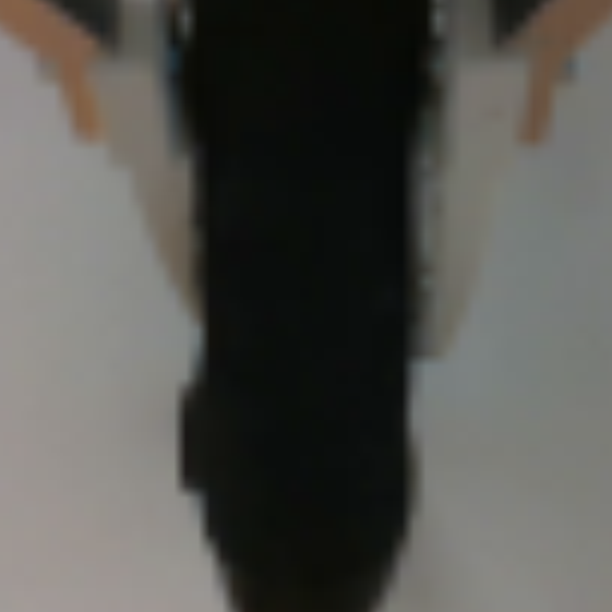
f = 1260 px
how far away is pixel (42,570) from pixel (30,522)
Options: 2.6 cm | 1.4 cm | 9.6 cm | 5.0 cm
1.4 cm

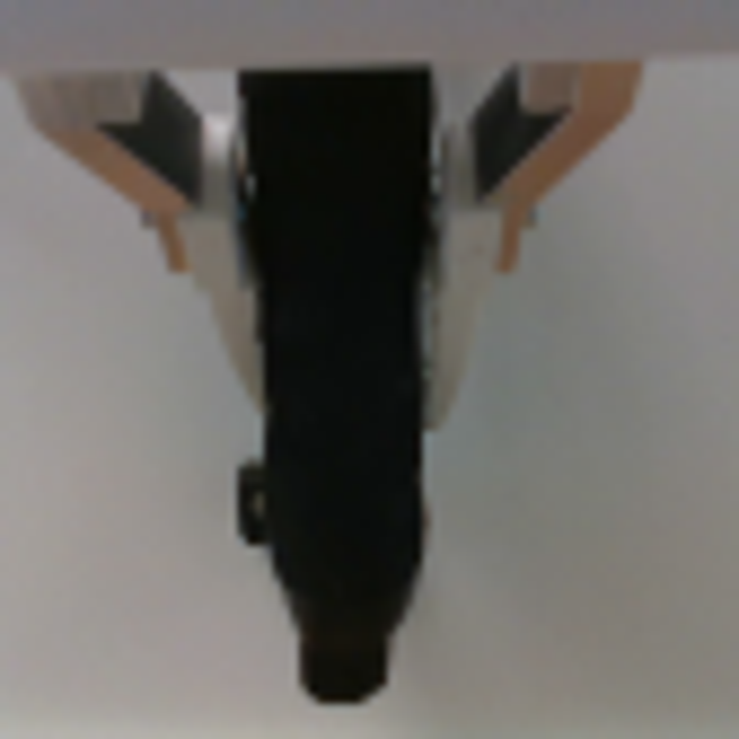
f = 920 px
how far away is pixel (514,637) from pixel (444,488)
Options: 11.4 cm | 23.2 cm | 5.6 cm
5.6 cm

